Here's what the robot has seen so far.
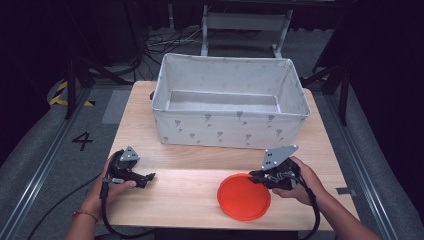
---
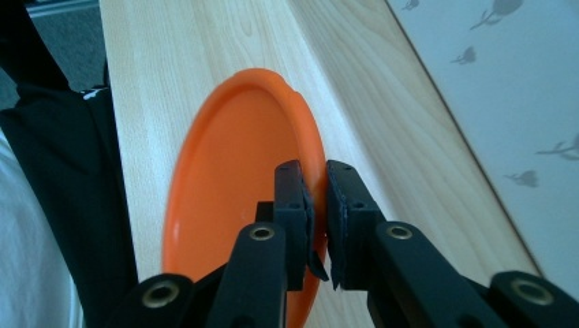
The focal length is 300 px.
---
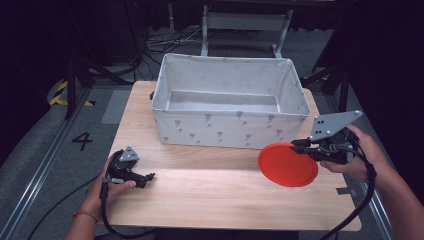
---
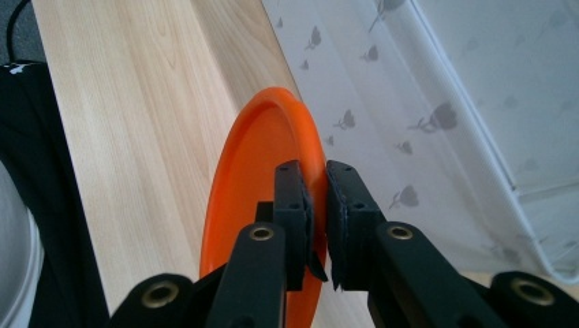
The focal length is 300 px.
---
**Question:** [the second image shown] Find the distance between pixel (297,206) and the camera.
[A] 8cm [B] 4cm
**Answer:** A

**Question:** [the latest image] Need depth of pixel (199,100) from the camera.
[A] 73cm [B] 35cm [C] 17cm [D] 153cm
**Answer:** B

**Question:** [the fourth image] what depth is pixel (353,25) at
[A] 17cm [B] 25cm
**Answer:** B

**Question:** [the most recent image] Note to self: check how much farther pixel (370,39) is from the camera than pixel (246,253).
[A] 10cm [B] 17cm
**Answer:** B

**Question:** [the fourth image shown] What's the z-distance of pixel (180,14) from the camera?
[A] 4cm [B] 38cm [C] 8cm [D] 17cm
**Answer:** B

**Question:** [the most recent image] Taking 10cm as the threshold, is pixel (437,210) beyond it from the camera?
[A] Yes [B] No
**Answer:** A

